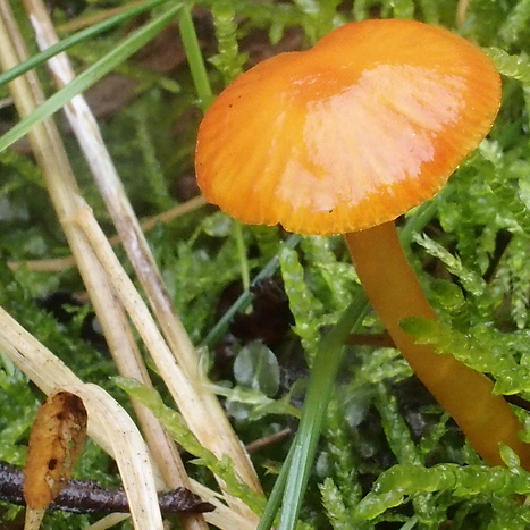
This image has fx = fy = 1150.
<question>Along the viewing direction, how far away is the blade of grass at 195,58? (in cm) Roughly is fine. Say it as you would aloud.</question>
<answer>eleven centimetres</answer>
